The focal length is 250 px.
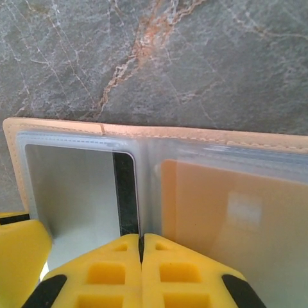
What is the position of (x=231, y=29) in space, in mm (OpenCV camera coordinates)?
(21, -33, 67)

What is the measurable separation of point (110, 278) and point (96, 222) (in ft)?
0.132

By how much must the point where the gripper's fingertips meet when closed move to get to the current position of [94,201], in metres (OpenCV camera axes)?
(-0.021, -0.014, 0.012)

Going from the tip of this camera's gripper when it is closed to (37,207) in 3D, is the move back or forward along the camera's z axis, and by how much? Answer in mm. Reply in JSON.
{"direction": "forward", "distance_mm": 30}

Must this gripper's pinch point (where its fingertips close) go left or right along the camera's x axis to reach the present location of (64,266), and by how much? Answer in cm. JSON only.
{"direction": "left", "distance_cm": 2.0}

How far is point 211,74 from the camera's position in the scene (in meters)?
0.073

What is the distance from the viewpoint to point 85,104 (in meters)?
0.096

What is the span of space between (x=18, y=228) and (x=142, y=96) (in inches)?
2.83

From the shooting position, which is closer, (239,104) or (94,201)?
(239,104)

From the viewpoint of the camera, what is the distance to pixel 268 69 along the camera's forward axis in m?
0.066

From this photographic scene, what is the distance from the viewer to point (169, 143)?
0.084 meters

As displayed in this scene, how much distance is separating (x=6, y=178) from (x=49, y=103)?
0.060m

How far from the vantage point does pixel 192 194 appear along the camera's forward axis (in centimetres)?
8.5

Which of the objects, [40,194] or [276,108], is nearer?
[276,108]

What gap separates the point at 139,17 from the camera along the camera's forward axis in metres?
0.076

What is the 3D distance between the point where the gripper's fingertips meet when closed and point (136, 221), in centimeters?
1.0

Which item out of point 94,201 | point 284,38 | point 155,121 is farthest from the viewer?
point 94,201

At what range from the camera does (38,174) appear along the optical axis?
11.6 centimetres

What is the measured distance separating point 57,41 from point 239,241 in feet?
0.316

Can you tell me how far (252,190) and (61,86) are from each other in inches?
3.12

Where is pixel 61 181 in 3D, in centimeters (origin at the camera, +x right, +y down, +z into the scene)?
(-4.2, 1.3, 11.1)

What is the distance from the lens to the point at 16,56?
0.104 metres

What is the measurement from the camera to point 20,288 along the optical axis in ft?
0.295

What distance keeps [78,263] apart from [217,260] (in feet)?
0.159

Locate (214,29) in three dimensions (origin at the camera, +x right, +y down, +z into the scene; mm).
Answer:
(16, -34, 69)

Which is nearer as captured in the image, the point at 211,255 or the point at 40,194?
the point at 211,255

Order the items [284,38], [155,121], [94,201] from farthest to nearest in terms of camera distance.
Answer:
[94,201] > [155,121] > [284,38]
